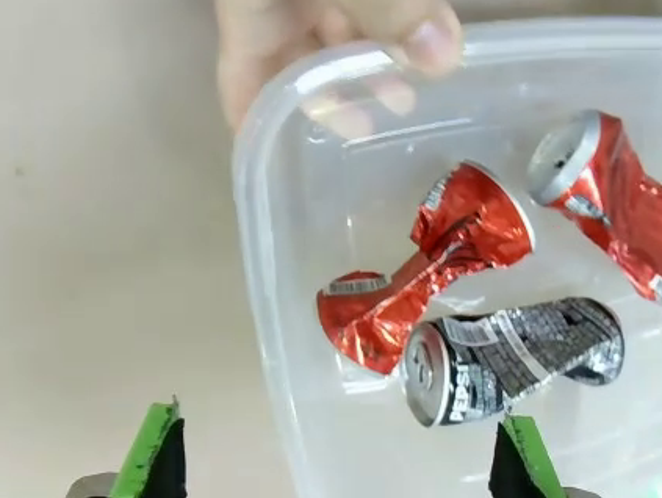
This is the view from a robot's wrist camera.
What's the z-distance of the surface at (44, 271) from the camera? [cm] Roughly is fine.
35 cm.

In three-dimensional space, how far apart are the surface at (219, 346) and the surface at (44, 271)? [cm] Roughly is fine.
13 cm.

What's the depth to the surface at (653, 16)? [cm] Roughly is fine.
36 cm.

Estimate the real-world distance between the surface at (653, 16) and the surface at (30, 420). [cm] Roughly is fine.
56 cm.

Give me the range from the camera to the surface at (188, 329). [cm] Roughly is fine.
37 cm.

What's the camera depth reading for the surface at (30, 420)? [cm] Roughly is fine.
38 cm.

